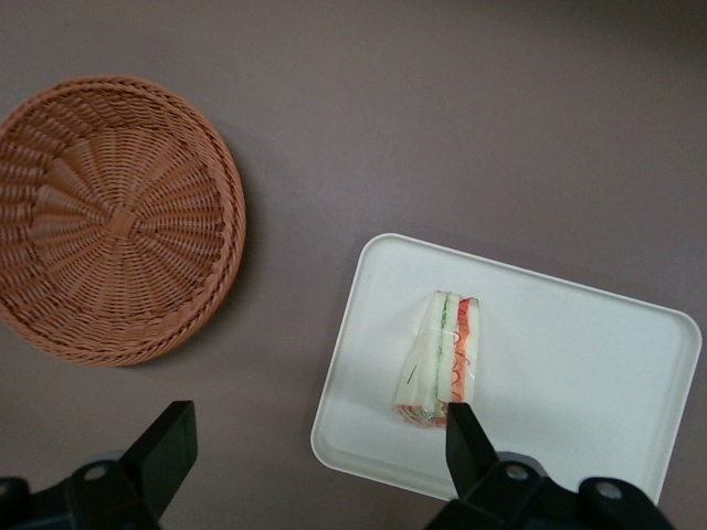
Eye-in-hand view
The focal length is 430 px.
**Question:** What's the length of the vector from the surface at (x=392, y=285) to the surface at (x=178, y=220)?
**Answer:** Approximately 24.4 cm

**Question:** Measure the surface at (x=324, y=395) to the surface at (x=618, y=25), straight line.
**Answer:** Approximately 51.9 cm

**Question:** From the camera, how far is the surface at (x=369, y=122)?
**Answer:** Approximately 47.7 cm

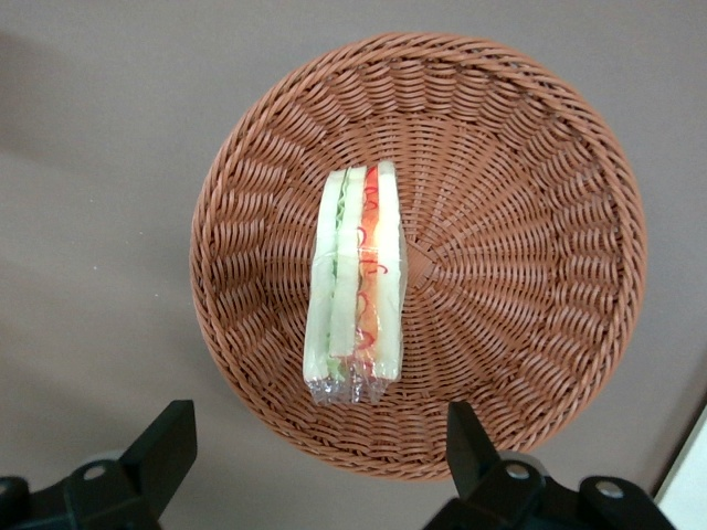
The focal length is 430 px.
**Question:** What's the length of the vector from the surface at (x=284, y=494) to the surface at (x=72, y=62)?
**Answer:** Approximately 37.9 cm

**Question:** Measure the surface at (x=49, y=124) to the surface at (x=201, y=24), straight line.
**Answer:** Approximately 13.9 cm

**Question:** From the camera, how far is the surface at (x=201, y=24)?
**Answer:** Approximately 31.1 cm

